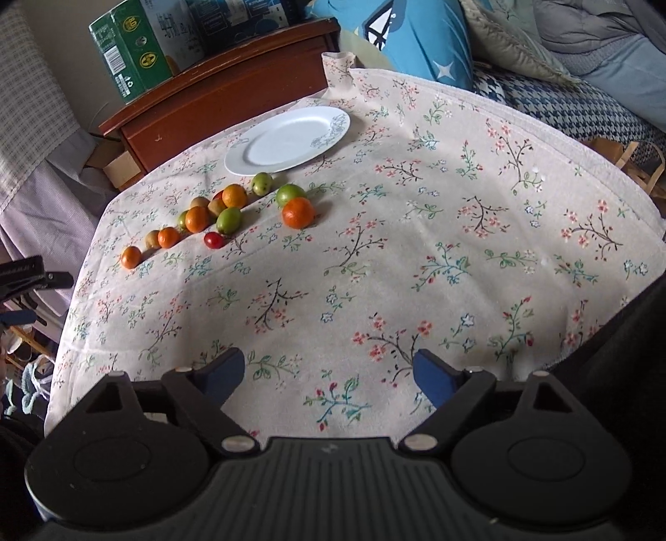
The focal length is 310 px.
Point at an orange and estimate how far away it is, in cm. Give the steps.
Location: (299, 211)
Edges: (282, 213), (314, 213)
Size in pixels = 314 - 282 = 32 px
Physical size ≈ 3.3 cm
Distance from the camera = focal length · physical size / size in pixels = 310 · 3.3 / 32 = 32.0 cm
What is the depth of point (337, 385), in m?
0.20
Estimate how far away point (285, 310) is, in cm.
24.9
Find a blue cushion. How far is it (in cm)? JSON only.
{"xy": [421, 36], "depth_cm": 24.9}
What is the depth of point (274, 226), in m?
0.33
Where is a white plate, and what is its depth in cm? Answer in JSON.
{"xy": [292, 137], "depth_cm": 45.1}
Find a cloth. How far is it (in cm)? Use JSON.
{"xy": [473, 235], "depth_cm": 24.4}
